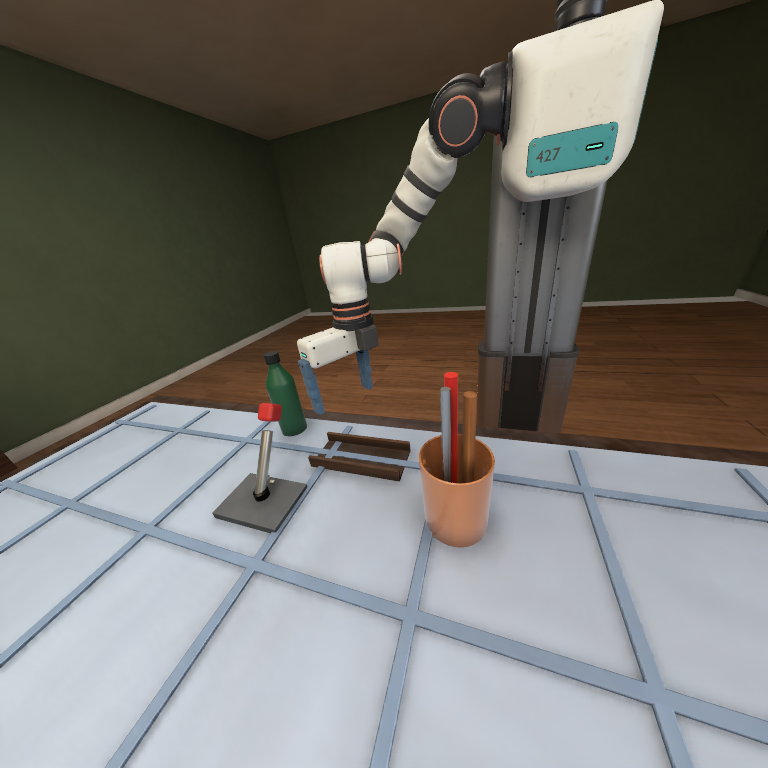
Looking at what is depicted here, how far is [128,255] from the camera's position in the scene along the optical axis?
2796mm

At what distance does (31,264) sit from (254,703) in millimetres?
3461

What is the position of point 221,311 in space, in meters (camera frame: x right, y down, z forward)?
(-2.171, -0.969, 3.804)

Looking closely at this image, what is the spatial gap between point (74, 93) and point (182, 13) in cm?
128.1

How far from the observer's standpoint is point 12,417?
7.075 feet

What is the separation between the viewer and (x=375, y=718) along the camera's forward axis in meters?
0.282

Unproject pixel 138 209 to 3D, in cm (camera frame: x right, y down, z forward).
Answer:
(-246.3, -175.1, 285.6)

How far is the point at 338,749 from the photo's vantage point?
267 millimetres

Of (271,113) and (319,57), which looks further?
(271,113)

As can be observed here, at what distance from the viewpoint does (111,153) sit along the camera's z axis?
263.3 centimetres

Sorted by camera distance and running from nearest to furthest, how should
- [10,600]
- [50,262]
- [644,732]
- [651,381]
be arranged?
[644,732]
[10,600]
[651,381]
[50,262]

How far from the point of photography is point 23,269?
2171 mm

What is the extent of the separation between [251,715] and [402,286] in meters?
5.006

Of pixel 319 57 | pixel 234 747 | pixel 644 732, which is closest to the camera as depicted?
pixel 644 732

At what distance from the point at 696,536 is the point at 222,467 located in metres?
0.838

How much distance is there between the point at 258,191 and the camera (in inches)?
169.25

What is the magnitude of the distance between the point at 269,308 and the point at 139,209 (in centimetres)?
194.3

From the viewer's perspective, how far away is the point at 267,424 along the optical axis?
0.774m

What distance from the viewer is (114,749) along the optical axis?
11.17 inches

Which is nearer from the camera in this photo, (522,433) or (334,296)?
(334,296)

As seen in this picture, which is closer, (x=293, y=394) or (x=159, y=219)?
(x=293, y=394)

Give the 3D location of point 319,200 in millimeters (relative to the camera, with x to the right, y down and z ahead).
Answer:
(-1047, -2979, 4622)

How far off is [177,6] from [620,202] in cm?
461.3
